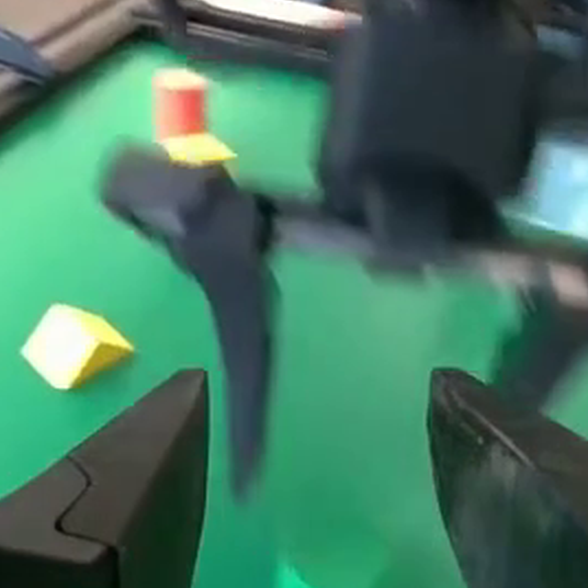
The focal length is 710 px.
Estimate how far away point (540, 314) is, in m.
0.196
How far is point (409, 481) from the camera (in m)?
0.302
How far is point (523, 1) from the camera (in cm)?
20.2
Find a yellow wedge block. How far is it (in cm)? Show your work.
Position in the image: (73, 349)
Edge pixels: (43, 316), (99, 372)
Size in pixels = sqrt((99 - 43)**2 + (372 - 316)**2) = 79 px
Actual size ~ 3.8 cm
Distance = focal length * actual size / size in pixels = 710 * 3.8 / 79 = 34.2 cm
